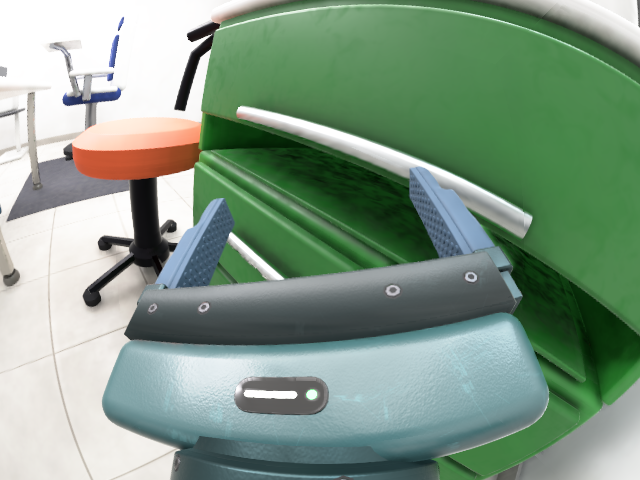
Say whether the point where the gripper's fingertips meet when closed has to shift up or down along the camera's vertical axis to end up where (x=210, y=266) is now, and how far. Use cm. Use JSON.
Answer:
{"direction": "down", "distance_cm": 4.0}

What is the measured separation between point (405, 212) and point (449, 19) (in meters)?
0.304

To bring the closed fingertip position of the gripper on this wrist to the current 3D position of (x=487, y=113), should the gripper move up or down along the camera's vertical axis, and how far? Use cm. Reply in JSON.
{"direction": "up", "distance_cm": 7.5}

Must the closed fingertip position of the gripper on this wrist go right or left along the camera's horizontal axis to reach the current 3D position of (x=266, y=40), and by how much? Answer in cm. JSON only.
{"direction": "left", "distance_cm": 7.4}

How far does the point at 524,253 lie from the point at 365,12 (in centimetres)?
50.1

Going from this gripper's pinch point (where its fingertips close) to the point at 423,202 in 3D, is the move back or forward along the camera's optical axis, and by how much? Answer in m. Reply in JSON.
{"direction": "back", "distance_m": 0.029}

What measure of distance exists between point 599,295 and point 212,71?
633 millimetres

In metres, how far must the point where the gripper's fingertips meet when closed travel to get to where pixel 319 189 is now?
0.263

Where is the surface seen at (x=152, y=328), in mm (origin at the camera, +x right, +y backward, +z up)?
(-49, -62, -26)

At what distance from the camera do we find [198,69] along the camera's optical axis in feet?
10.038

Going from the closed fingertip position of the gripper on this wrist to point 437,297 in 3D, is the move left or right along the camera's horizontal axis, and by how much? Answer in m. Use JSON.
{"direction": "right", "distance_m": 0.030}

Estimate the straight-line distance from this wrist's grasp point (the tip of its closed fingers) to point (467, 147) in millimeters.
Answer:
136

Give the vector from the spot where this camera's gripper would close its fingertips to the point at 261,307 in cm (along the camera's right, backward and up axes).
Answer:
(-1.2, 8.8, -4.3)

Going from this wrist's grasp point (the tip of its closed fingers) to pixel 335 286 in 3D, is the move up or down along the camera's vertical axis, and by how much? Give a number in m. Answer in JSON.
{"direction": "down", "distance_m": 0.038}

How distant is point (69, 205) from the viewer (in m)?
1.005

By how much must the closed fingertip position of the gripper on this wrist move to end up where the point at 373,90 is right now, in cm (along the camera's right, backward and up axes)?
(5.4, -6.9, 11.9)

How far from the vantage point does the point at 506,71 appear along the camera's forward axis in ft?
0.450

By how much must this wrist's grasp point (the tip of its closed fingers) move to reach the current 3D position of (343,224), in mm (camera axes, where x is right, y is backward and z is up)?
(31, -165, -7)

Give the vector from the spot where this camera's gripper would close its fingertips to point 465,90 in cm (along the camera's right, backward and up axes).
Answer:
(12.2, -1.5, 9.7)

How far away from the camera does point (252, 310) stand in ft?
0.205
